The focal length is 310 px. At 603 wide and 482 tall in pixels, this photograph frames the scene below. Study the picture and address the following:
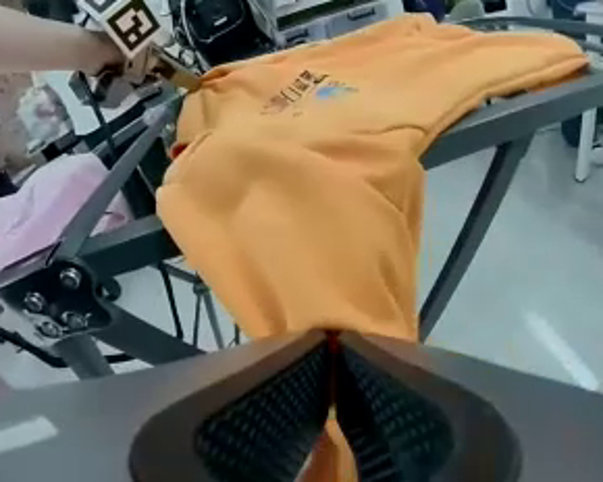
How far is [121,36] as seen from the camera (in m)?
0.293

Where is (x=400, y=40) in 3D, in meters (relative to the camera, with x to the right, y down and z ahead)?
(0.139, -0.284, 0.375)

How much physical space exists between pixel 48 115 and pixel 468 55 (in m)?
2.494

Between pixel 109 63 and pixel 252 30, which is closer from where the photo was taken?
pixel 109 63

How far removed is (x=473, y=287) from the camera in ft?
3.320

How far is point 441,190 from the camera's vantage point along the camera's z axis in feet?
4.683

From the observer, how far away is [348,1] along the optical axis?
1.583 metres

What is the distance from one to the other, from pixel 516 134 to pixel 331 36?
179.2cm

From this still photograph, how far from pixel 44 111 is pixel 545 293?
9.395ft

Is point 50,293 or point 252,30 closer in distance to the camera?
point 50,293

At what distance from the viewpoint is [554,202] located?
1.090m

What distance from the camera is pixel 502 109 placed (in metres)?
0.157

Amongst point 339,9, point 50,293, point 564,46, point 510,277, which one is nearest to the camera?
point 50,293

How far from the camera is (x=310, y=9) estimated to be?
5.154 ft

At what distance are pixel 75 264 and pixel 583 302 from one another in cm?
119.8

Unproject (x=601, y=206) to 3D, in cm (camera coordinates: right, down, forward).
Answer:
(121.9, -8.5, 95.8)

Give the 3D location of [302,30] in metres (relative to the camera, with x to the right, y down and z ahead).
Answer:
(-0.014, -1.146, 1.475)

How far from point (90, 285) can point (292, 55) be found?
1.349 ft

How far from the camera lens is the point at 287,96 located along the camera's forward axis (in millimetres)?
329

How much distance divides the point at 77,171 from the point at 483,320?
108.9 centimetres

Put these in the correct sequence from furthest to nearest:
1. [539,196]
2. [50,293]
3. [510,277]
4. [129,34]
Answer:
[539,196] → [510,277] → [129,34] → [50,293]

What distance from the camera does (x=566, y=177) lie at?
44.99 inches

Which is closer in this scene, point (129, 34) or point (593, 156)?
point (129, 34)
